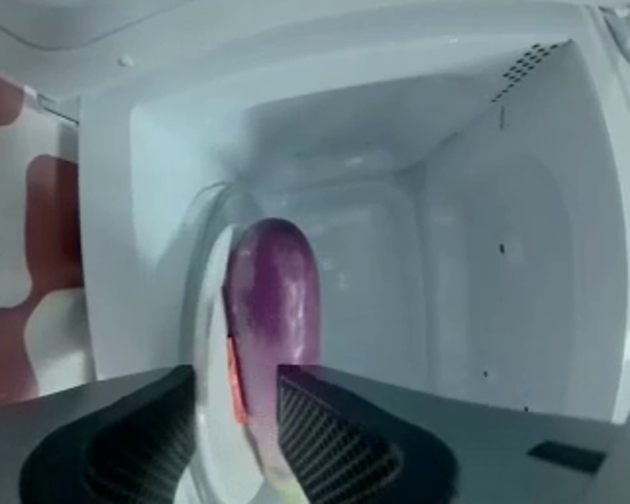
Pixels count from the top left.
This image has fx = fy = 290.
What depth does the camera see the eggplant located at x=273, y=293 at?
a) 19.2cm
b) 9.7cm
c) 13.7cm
c
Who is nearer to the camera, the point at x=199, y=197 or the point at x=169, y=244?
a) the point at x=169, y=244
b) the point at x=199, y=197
a
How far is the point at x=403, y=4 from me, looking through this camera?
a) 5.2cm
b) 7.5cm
b
